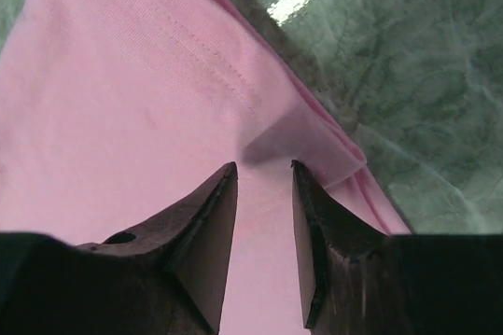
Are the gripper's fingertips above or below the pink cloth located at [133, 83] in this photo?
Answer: below
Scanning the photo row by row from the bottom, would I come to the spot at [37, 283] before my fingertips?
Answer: yes
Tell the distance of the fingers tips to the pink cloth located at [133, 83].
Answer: roughly 6.7 centimetres
